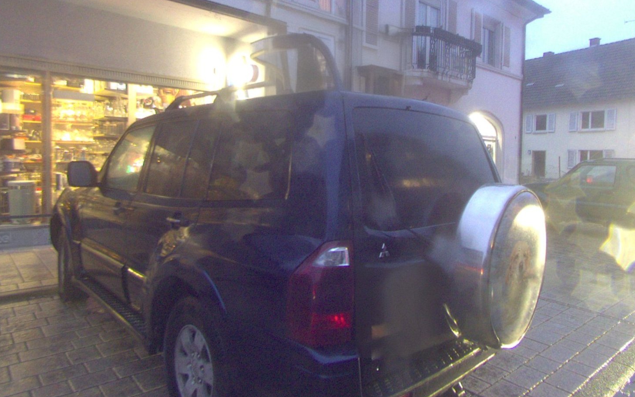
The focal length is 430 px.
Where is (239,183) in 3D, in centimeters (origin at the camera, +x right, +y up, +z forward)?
(-41, 8, 226)

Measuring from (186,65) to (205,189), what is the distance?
6019 mm

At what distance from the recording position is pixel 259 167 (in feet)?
6.93

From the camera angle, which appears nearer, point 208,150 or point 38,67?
point 208,150

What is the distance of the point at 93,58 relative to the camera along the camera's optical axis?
673 centimetres

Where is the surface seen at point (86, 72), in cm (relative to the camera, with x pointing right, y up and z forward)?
(-355, 188, 667)

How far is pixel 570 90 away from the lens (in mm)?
28746

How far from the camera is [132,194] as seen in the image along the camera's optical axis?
3.88 meters

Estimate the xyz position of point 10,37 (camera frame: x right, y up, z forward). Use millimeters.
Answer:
(-4272, 2162, 6030)

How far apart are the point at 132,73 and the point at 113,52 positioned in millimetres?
401

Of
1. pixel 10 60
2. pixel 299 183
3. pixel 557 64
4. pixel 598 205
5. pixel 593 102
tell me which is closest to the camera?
pixel 299 183

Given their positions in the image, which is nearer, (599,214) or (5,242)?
(5,242)

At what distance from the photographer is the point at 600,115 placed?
30.8 meters

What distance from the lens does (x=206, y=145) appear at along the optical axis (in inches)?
97.1

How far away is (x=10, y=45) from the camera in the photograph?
603 cm

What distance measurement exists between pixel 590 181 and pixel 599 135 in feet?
69.1

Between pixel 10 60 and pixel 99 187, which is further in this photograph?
pixel 10 60

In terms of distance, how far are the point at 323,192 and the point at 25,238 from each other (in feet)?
18.1

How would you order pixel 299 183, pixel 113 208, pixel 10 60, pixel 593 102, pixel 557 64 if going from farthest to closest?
pixel 557 64 → pixel 593 102 → pixel 10 60 → pixel 113 208 → pixel 299 183

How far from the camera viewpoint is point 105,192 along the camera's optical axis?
12.4 feet

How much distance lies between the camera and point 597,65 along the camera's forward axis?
94.5 ft

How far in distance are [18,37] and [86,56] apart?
33.9 inches

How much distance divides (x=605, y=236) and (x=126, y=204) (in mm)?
9538
